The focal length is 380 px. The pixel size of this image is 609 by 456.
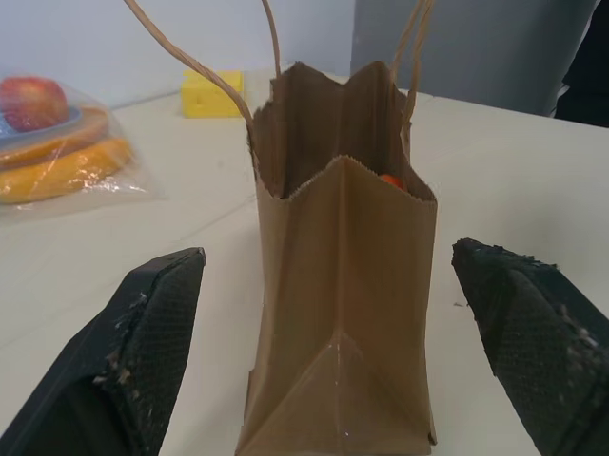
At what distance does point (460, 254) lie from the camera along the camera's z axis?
99 millimetres

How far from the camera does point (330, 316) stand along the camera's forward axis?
147 millimetres

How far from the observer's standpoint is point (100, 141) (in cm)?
44.6

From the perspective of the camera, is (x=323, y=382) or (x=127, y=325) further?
(x=323, y=382)

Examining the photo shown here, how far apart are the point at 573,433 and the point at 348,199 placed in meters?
0.078

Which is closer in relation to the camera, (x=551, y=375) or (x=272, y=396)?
(x=551, y=375)

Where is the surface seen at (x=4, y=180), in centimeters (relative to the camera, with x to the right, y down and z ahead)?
(-30.9, -5.2, 38.1)

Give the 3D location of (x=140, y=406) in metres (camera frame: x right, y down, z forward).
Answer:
(-0.028, 0.030, 0.063)

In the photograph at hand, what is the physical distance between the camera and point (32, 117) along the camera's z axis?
44.6 centimetres

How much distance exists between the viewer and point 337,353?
149 mm

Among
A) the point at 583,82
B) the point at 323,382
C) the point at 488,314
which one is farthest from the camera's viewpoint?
the point at 583,82

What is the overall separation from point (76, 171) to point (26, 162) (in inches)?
2.09

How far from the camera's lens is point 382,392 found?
0.149 metres

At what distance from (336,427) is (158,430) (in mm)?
98

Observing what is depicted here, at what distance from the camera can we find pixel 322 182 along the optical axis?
0.119 meters

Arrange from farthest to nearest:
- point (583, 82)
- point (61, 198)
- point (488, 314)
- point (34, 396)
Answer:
point (583, 82)
point (61, 198)
point (488, 314)
point (34, 396)

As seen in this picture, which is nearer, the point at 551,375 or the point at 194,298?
the point at 551,375

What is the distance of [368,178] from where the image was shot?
115mm

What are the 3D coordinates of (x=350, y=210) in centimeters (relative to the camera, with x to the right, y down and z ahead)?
(1.5, -0.6, 12.2)

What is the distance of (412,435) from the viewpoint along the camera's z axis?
163mm

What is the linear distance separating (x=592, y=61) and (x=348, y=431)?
3.393 ft

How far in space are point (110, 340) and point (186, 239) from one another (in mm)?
303
